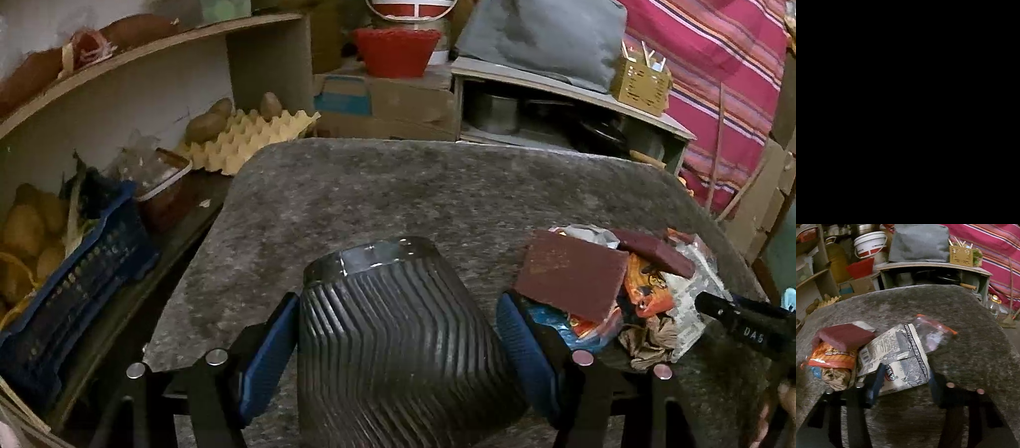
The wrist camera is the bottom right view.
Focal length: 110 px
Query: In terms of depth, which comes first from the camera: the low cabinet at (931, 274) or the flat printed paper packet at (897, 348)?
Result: the flat printed paper packet
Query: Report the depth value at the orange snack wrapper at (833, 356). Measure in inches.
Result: 4.7in
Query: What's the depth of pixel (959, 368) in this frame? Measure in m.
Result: 0.136m
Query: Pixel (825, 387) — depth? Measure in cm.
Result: 13.1cm
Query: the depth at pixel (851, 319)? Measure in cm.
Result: 26.7cm
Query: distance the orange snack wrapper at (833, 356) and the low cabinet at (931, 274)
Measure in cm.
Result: 84.0cm
